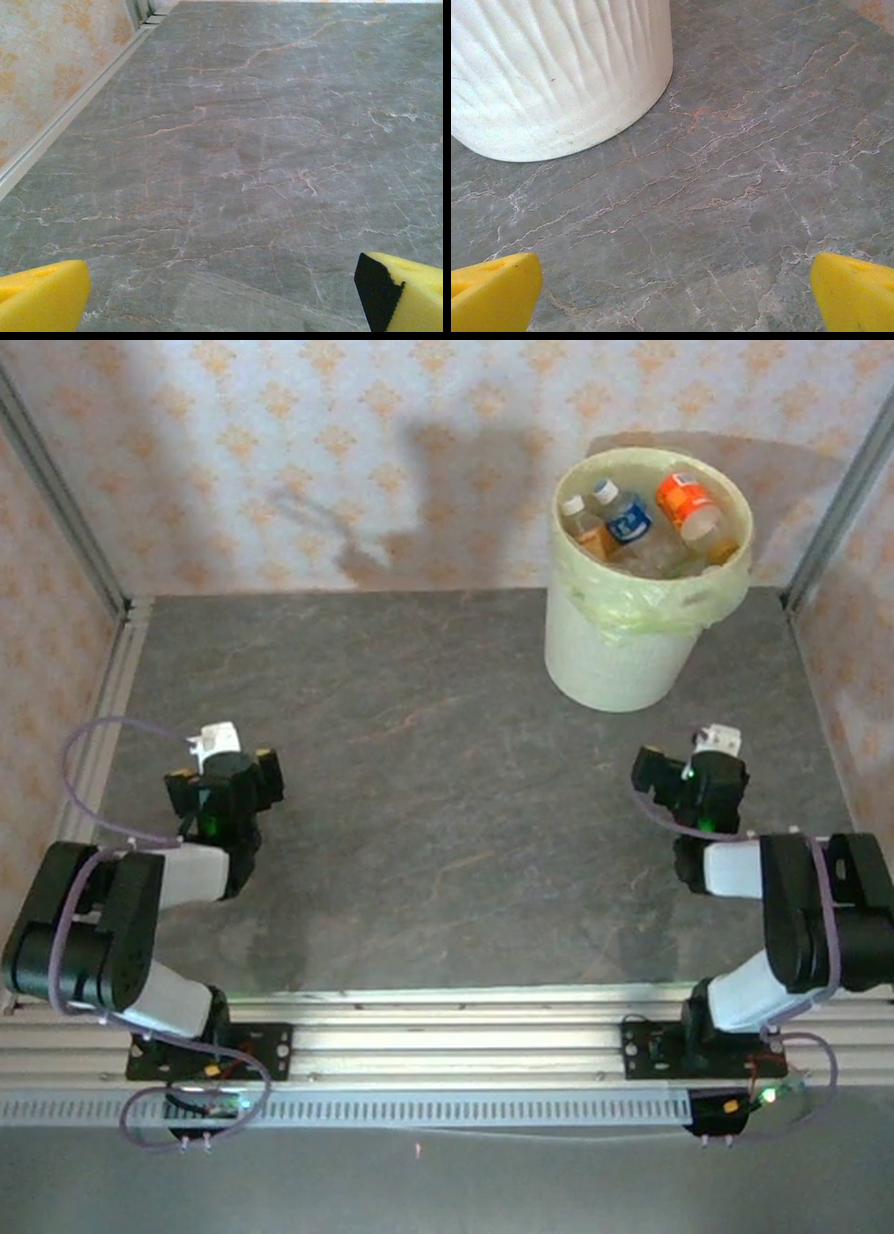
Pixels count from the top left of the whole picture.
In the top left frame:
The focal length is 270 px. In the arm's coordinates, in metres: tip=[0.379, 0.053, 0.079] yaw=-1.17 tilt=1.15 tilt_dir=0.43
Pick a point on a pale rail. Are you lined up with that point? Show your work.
Pale rail: at (60, 127)
Where the gripper would land if lowered straight down: (231, 311)
Gap right in the picture ≈ -0.164 m
Gap up in the picture ≈ 0.165 m
Picture right, in the arm's axes = (cos(yaw), sin(yaw)) = (cos(-1.17), sin(-1.17)) = (0.390, -0.921)
Picture up, in the arm's axes = (-sin(yaw), cos(yaw)) = (0.921, 0.390)
Move = gap right × picture right + gap up × picture up = -0.164 × (0.390, -0.921) + 0.165 × (0.921, 0.390) = (0.088, 0.215) m
Goal = tip + move = (0.379, 0.053) + (0.088, 0.215) = (0.467, 0.268) m
Distance to move = √(0.088² + 0.215²) = 0.232 m
Lined up (within 0.02 m)? 0.232 ≥ 0.02, so no
